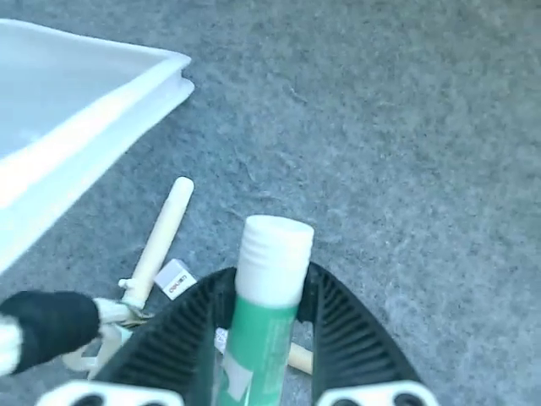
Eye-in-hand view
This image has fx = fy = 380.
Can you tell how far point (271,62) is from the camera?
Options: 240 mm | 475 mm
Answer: 240 mm
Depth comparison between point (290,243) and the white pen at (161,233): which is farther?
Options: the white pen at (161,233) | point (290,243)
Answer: the white pen at (161,233)
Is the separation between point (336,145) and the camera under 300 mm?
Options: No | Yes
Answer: Yes
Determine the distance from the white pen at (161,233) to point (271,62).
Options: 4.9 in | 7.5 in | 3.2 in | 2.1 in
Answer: 4.9 in
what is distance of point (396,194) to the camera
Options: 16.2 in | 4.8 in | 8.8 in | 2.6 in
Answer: 8.8 in
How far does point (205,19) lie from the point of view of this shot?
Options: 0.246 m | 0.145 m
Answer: 0.246 m
